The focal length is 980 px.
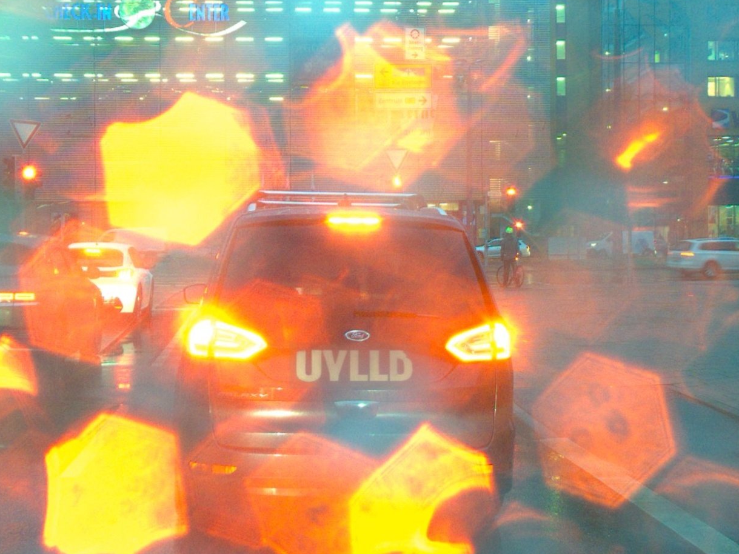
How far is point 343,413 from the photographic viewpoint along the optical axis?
15.3 feet

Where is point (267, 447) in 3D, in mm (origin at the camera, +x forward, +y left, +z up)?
(4655, 485, -768)

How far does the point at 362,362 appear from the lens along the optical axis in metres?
4.72

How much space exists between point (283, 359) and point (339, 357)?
0.27 metres

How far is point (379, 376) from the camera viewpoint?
4733 mm

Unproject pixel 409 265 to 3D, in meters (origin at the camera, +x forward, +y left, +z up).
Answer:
(4.73, -0.19, 0.06)

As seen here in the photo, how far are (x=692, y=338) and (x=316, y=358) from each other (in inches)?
406

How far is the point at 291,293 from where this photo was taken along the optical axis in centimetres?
470

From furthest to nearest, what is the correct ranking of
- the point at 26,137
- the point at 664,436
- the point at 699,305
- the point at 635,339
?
the point at 26,137, the point at 699,305, the point at 635,339, the point at 664,436

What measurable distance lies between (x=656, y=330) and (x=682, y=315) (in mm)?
2360

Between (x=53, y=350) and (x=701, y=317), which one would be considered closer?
(x=53, y=350)

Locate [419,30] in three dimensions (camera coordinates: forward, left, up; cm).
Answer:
(2702, -138, 652)

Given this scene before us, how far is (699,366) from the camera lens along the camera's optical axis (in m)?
11.3

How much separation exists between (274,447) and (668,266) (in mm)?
36023

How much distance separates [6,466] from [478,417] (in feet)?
20.8

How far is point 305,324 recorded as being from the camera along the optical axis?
468 centimetres

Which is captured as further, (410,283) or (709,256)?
(709,256)

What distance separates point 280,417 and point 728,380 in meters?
7.08

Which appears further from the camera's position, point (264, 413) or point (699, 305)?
point (699, 305)

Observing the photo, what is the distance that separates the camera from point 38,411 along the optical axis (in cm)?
954

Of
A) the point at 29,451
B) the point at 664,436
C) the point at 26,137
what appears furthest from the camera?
the point at 26,137

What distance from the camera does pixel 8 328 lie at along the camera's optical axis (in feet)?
31.7

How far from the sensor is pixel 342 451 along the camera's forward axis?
468 centimetres
